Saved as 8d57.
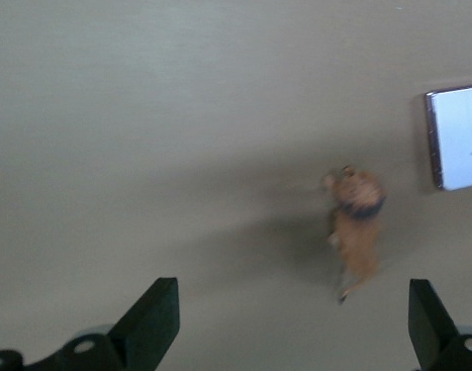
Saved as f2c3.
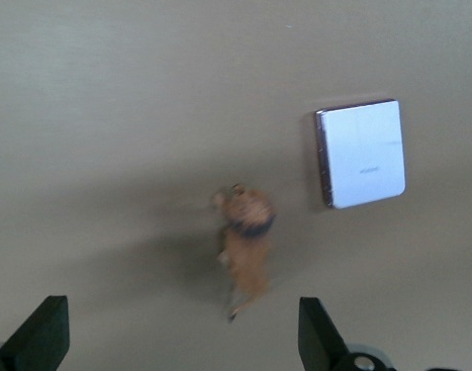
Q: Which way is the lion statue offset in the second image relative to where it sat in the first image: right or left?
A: Left.
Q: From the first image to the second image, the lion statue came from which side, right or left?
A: Right.
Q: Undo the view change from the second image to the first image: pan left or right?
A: Right.
